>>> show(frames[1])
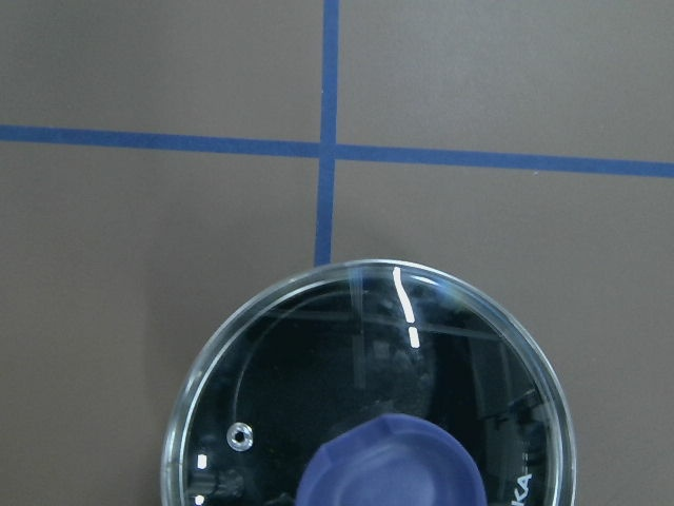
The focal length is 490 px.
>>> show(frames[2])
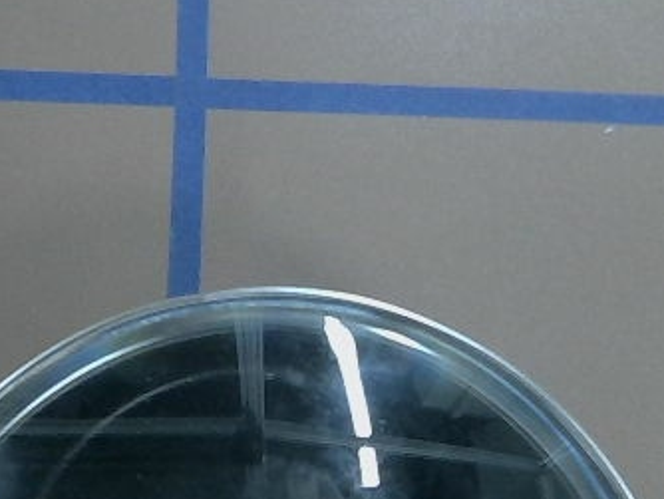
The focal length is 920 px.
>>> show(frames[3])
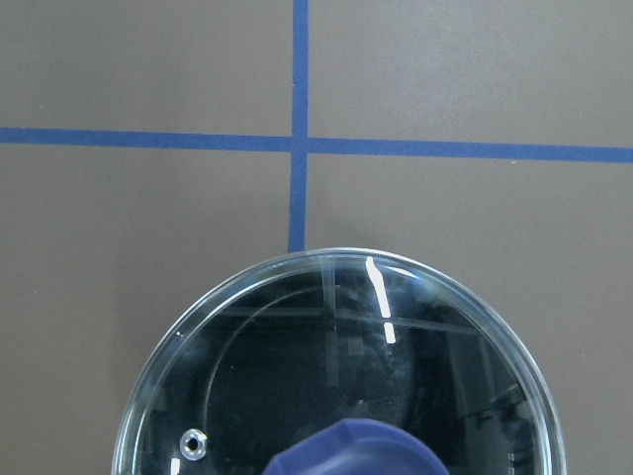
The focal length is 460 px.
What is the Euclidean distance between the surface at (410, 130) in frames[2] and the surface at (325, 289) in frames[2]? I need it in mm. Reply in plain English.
The vector from the surface at (410, 130) in frames[2] to the surface at (325, 289) in frames[2] has a length of 59 millimetres.
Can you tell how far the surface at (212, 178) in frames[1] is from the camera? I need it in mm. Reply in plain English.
The distance between the camera and the surface at (212, 178) in frames[1] comes out to 305 millimetres.
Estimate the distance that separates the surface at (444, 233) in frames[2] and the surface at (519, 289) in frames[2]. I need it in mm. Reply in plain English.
Between the surface at (444, 233) in frames[2] and the surface at (519, 289) in frames[2], the distance is 30 millimetres.
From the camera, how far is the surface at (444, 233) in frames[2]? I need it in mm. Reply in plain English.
The distance between the camera and the surface at (444, 233) in frames[2] comes out to 300 millimetres.
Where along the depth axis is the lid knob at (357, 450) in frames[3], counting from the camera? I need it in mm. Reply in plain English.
In camera coordinates, the lid knob at (357, 450) in frames[3] has a depth of 166 millimetres.
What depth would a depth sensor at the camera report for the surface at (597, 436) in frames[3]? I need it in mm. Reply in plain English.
The surface at (597, 436) in frames[3] appears at a camera distance of 269 millimetres.
